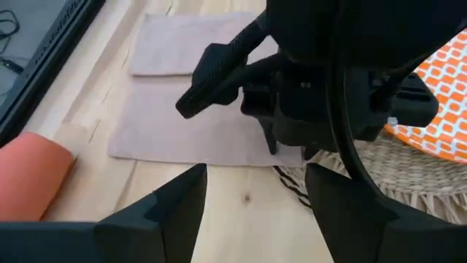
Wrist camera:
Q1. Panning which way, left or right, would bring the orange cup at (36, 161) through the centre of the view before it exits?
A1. Left

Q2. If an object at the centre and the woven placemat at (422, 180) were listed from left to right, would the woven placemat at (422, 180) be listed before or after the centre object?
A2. After

